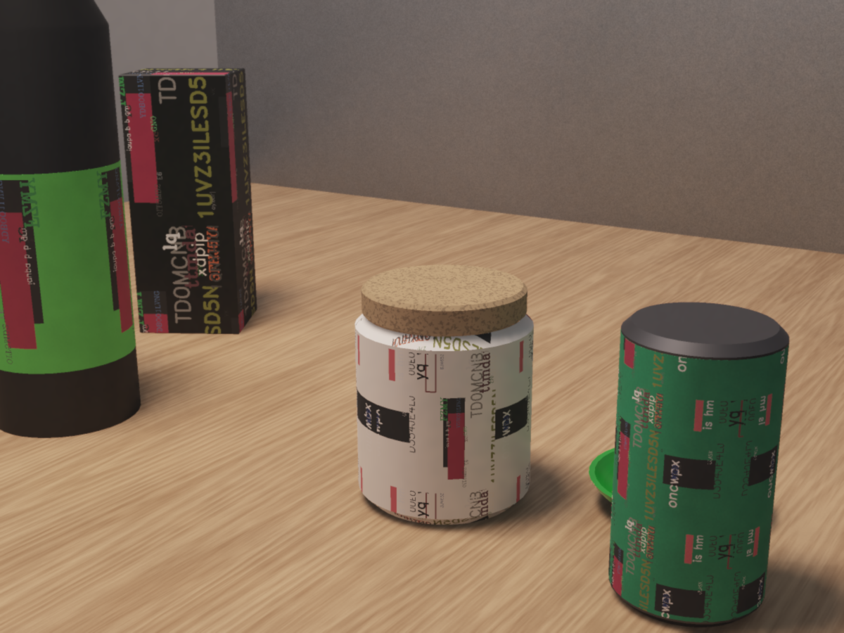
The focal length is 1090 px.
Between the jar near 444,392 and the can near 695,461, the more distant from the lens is the jar.
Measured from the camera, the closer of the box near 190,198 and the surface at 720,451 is the surface at 720,451.
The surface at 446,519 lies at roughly 20.7 inches from the camera.
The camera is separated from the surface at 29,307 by 24.2 inches.
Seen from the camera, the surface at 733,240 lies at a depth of 44.3 inches.
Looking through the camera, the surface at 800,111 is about 41.6 inches away.
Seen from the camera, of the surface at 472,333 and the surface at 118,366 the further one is the surface at 118,366.
